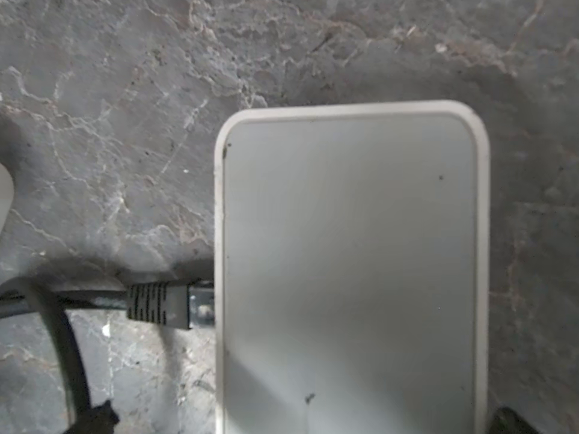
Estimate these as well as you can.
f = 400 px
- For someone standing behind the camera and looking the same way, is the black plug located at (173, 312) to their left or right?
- Left.
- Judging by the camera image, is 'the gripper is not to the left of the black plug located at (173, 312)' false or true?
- True.
